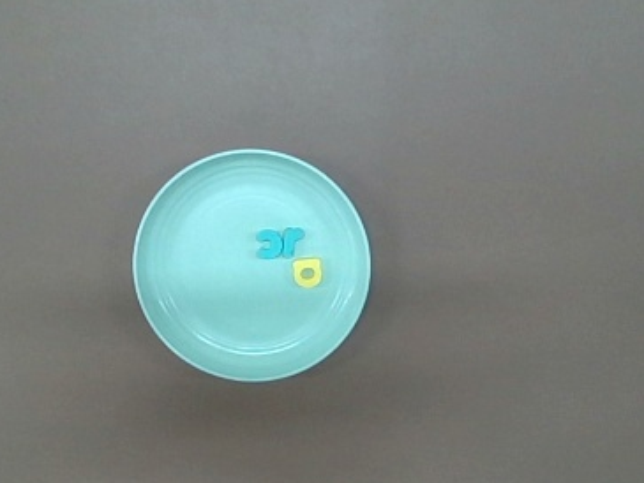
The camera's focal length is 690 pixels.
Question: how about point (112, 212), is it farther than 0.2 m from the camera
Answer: Yes

